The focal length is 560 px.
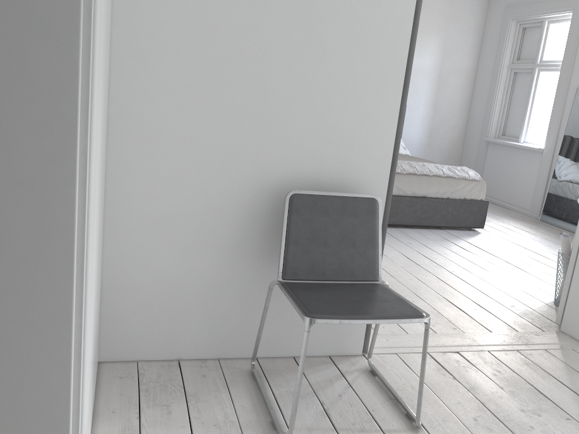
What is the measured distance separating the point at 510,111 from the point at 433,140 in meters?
1.09

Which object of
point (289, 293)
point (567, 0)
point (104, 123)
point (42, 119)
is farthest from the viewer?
point (567, 0)

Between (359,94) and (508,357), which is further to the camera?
(508,357)

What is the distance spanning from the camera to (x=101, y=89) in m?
1.51

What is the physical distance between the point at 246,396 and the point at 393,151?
123 cm

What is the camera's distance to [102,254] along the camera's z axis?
2221 mm

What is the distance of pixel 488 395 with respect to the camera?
243 cm

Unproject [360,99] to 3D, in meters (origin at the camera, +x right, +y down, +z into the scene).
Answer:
(0.30, -0.49, 2.35)

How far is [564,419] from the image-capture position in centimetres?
231

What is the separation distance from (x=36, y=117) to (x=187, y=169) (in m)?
1.14

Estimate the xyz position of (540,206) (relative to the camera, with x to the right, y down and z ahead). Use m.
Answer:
(2.95, -0.12, 6.63)

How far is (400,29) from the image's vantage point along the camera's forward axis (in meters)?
2.32

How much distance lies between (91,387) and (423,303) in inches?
88.1

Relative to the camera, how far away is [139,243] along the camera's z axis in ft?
7.38

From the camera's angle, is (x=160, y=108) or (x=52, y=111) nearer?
(x=52, y=111)

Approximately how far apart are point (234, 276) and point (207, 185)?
418 millimetres

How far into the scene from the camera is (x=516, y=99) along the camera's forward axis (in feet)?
24.2

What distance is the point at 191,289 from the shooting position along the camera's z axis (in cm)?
236

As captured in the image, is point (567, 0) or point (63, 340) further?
point (567, 0)

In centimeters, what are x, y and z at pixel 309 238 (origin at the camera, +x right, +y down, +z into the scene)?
(8, 9, 227)

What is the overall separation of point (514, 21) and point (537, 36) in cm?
41

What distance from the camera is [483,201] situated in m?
5.55

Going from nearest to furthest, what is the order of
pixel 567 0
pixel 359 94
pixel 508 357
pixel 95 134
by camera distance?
pixel 95 134
pixel 359 94
pixel 508 357
pixel 567 0
